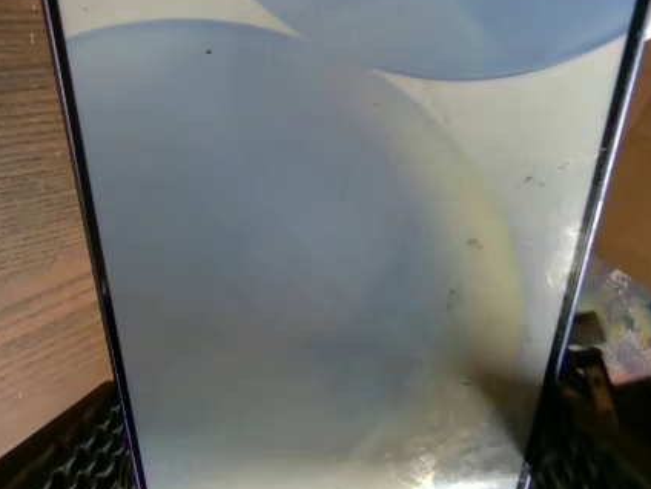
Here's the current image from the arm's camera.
**what depth is the point at (48, 417) at**
~27.6 centimetres

**What's the camera depth reading for the point at (48, 286)?**
~22.3 centimetres

**Which has more distance from the camera: the point at (49, 225) or the point at (45, 415)?**
The point at (45, 415)

**What's the depth to the point at (433, 37)?**
~6.3 centimetres

**Give me the range from the camera to the point at (165, 432).**
~8.9 centimetres

**Find the depth of the point at (358, 36).**
~6.3 centimetres

